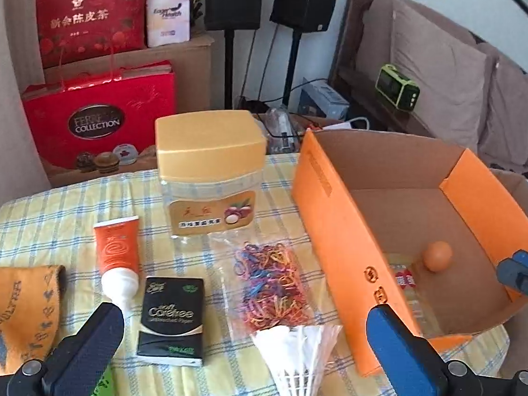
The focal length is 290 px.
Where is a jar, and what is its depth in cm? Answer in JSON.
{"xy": [211, 155], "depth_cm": 21.5}
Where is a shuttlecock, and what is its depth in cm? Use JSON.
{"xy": [294, 353], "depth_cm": 18.9}
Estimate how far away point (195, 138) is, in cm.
21.7
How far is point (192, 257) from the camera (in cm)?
29.4
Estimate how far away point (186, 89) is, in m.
0.60
